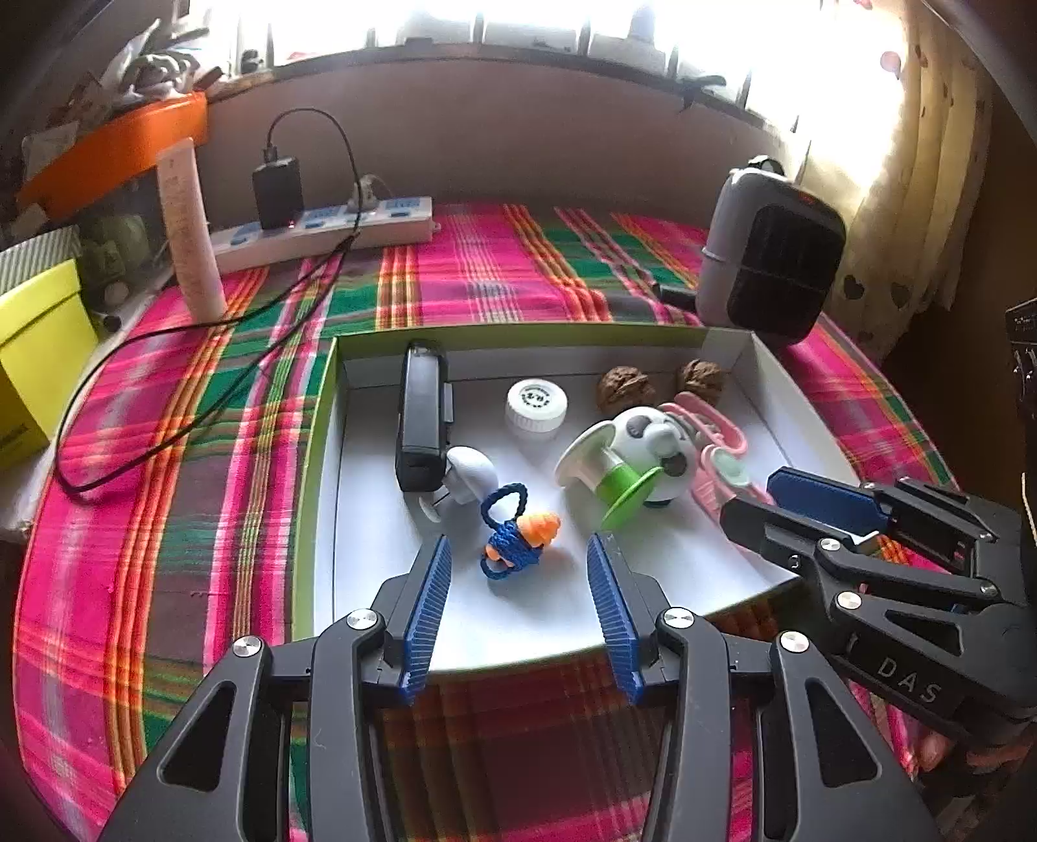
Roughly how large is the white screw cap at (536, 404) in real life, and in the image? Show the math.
Physical span ≈ 2.8 cm
Opposite edges: (534, 439), (538, 379)
Apparent span = √((538 − 534)² + (439 − 379)²) = 60 px
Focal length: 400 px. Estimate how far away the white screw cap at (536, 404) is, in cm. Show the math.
Distance = focal length × physical span / apparent span = 400 × 2.8 / 60 = 18.7 cm
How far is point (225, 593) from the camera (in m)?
0.120
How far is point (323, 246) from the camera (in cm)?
29.6
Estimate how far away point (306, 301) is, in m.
0.250
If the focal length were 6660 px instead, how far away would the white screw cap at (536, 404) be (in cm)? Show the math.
Distance = focal length × physical span / apparent span = 6660 × 2.8 / 60 = 310.8 cm
